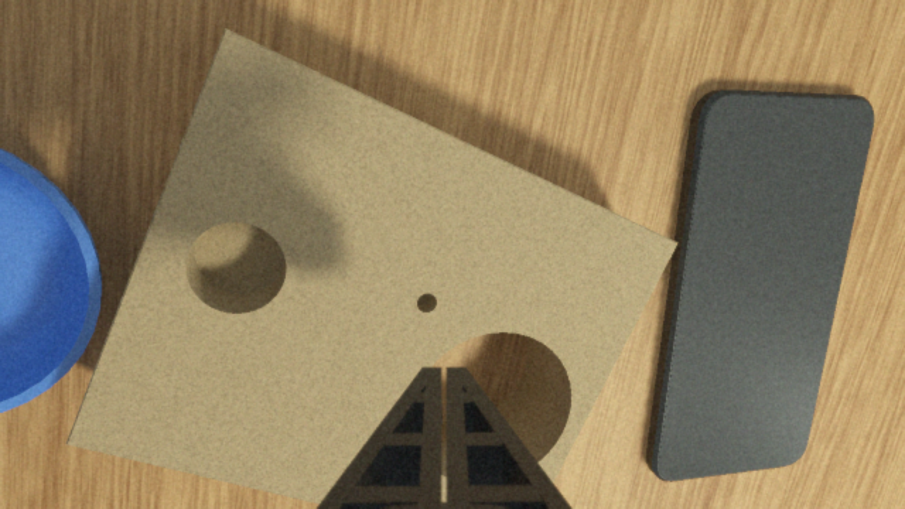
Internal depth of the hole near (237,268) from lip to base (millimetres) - 17 mm
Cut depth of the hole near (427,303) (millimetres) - 7 mm
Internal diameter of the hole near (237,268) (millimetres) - 25 mm
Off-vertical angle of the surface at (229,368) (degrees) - 90°
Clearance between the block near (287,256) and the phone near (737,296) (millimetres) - 24 mm
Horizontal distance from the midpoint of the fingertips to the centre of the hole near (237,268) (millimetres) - 50 mm
